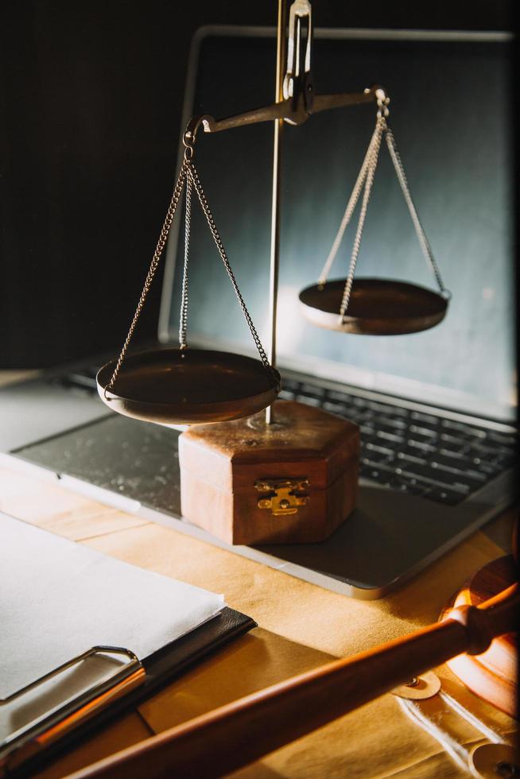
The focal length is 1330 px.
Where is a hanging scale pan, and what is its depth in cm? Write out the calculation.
Position in the image: (184, 366)
Edges: (187, 133), (187, 424)
Size in the image = 424 - 133 = 291 px
True size ~ 13.7 cm
Depth = focal length * true size / size in the image = 1330 * 13.7 / 291 = 62.6 cm
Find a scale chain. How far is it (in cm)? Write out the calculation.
Position in the image: (152, 269)
Edges: (106, 397), (185, 159)
Size in the image = sqrt((185 - 106)**2 + (397 - 159)**2) = 251 px
True size ~ 11.4 cm
Depth = focal length * true size / size in the image = 1330 * 11.4 / 251 = 60.4 cm
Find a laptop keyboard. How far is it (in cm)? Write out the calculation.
Position in the image: (416, 444)
Edges: (281, 393), (497, 474)
Size in the image = sqrt((497 - 281)**2 + (474 - 393)**2) = 231 px
True size ~ 14.2 cm
Depth = focal length * true size / size in the image = 1330 * 14.2 / 231 = 81.8 cm
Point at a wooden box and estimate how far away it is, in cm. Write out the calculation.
Position in the image: (271, 475)
Edges: (180, 486), (357, 464)
Size in the image = sqrt((357 - 180)**2 + (486 - 464)**2) = 178 px
True size ~ 9.1 cm
Depth = focal length * true size / size in the image = 1330 * 9.1 / 178 = 68.0 cm
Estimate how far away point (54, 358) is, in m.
1.02
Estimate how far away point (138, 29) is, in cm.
98.4
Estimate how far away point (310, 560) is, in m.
0.68
